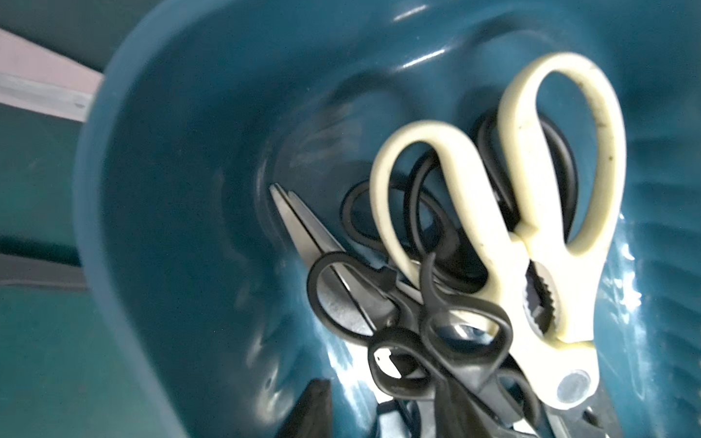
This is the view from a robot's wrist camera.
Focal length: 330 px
<question>distance camera point (x=591, y=71)</question>
<answer>0.082 metres</answer>
<question>At what distance from the camera does point (x=580, y=5) appear?</question>
<answer>0.097 metres</answer>
<question>Estimate how far from the lens point (x=375, y=302) is.</question>
<answer>0.124 metres</answer>
<question>Report the depth value at point (x=525, y=227).</question>
<answer>0.100 metres</answer>
